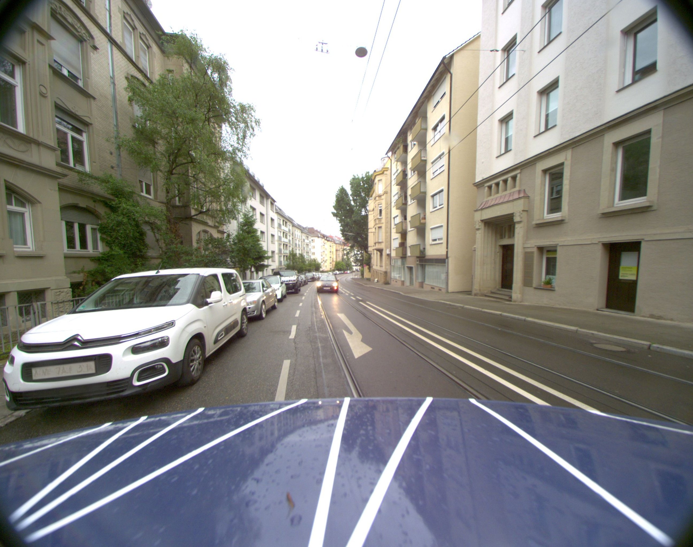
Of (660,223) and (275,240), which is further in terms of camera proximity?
(275,240)

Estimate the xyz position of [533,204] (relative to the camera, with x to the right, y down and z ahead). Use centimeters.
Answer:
(795, -308, 1042)

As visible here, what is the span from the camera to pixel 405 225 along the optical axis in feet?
83.1

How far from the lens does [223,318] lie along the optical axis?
16.0 feet

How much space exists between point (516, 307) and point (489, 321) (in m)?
3.82

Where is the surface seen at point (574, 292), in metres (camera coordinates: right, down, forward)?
(8.20, 0.57, 8.80)

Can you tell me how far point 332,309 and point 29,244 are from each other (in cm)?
983

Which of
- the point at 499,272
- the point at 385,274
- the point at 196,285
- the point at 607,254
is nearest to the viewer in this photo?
the point at 196,285

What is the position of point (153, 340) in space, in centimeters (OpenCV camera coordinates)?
(-237, 78, 297)

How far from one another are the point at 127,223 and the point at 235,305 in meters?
8.07

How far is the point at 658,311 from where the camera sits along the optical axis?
6.71 metres

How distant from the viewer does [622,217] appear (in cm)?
745

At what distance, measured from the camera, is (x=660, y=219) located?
22.0 ft

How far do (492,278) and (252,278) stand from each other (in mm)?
24541

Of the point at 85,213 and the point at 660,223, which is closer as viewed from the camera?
the point at 660,223

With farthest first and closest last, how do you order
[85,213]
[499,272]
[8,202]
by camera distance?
[499,272], [85,213], [8,202]

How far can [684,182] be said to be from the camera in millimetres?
6247

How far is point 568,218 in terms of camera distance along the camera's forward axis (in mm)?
9022

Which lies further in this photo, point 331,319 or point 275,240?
point 275,240

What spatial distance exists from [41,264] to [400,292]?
1782 centimetres

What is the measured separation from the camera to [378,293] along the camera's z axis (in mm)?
19528

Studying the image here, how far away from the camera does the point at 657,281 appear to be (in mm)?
6698

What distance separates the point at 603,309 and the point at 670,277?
1.96m
